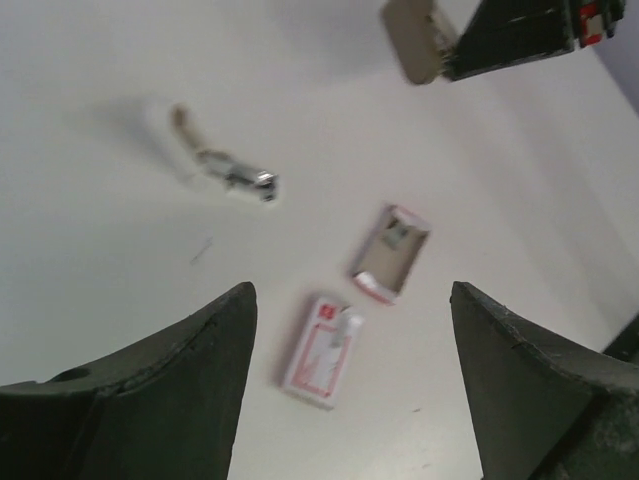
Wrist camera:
[INFO] closer to viewer the surface at (x=377, y=426) vs the surface at (x=260, y=42): surface at (x=377, y=426)
[INFO] farther from viewpoint the surface at (x=627, y=289) vs the surface at (x=315, y=415): surface at (x=627, y=289)
[INFO] the surface at (x=117, y=345) camera distance (centimetres): 27
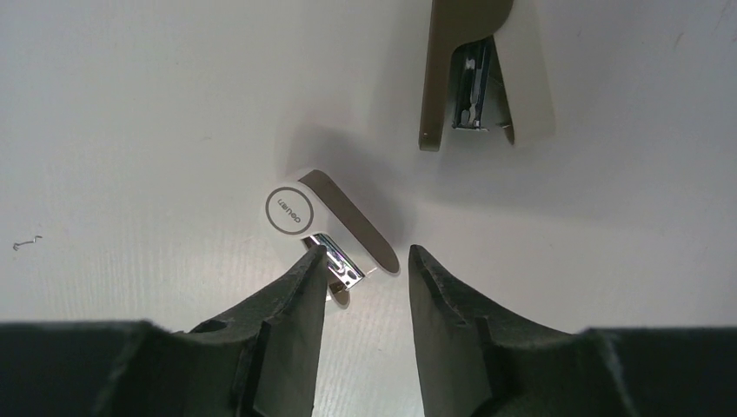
[INFO] closer to viewer the surface at (x=567, y=46) vs the surface at (x=95, y=34): surface at (x=567, y=46)
[INFO] the surface at (x=331, y=315) camera distance (centimetres): 20
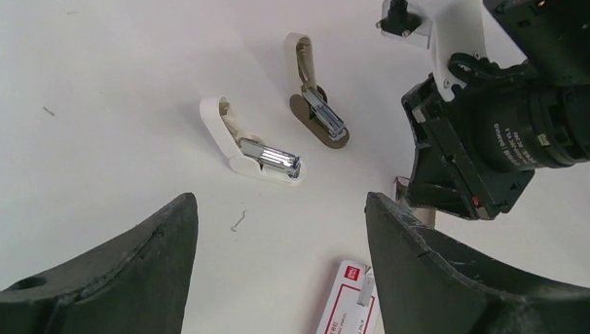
[INFO] closer to viewer the surface at (x=31, y=74) vs the surface at (x=484, y=154): surface at (x=484, y=154)
[INFO] the surface at (x=39, y=154) camera distance (centimetres): 33
